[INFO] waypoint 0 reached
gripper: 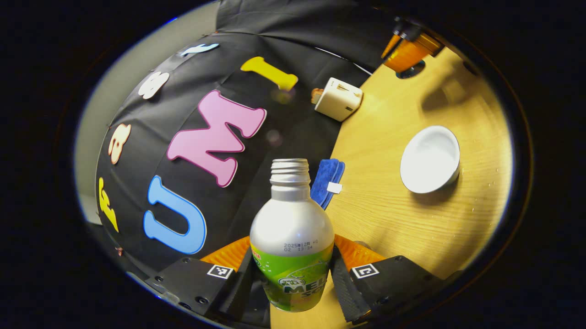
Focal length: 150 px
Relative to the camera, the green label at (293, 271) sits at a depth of 6.7 cm.
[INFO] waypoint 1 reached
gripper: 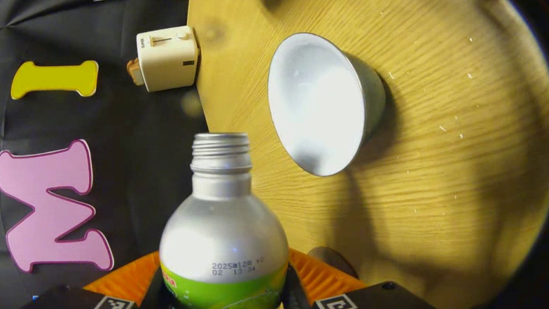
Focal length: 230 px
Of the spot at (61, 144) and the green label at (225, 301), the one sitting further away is the spot at (61, 144).
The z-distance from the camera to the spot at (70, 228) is 29.0 cm.
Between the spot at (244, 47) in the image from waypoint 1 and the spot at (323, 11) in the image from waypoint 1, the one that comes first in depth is the spot at (323, 11) in the image from waypoint 1.
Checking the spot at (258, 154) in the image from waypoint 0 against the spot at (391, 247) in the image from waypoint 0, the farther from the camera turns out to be the spot at (258, 154) in the image from waypoint 0.
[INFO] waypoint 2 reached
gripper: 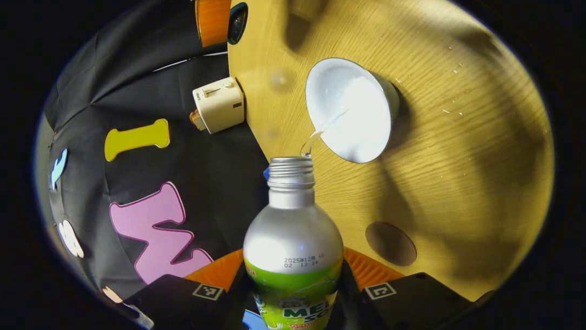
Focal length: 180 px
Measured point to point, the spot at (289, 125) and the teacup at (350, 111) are 20.7 cm apart.
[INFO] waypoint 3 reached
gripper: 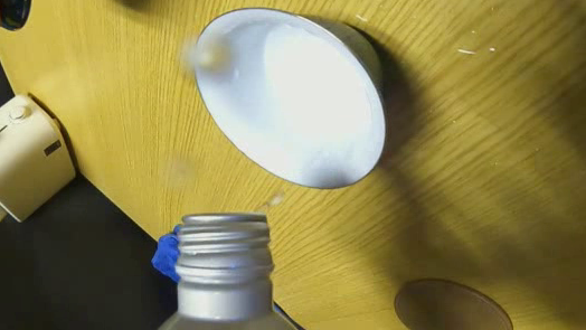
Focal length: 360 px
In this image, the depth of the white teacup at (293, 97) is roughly 14.1 cm.
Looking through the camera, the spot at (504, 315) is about 18.8 cm away.
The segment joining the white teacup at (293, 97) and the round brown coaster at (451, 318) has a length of 21.3 cm.
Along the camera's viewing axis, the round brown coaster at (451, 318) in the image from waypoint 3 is 22.6 cm out.
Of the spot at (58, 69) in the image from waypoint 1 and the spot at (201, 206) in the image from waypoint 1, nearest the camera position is the spot at (201, 206) in the image from waypoint 1.
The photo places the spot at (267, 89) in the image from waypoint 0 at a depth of 55.7 cm.
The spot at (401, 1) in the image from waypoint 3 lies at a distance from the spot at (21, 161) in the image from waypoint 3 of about 51.5 cm.
